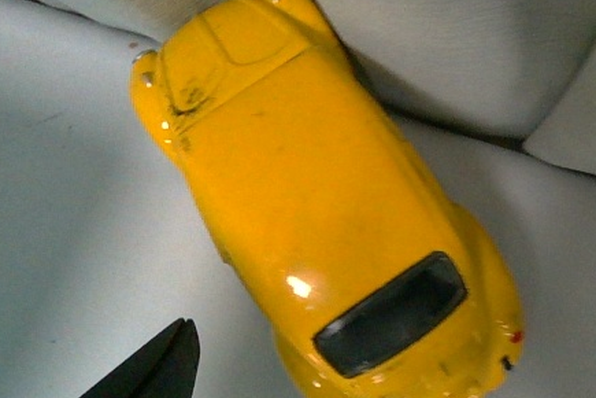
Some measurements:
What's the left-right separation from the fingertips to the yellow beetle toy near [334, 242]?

Left 0.013 meters.

